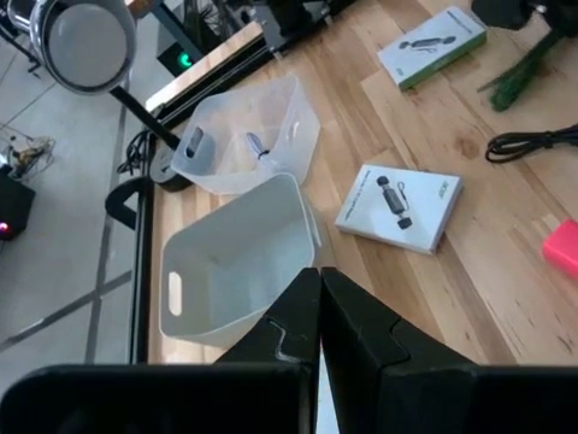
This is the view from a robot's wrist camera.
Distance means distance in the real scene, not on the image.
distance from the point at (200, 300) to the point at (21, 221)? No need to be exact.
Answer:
Approximately 338 cm.
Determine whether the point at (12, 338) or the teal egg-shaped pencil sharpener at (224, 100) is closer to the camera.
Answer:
This photo doesn't show any teal egg-shaped pencil sharpener.
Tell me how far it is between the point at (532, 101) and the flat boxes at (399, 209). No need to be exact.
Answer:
Approximately 18 cm.
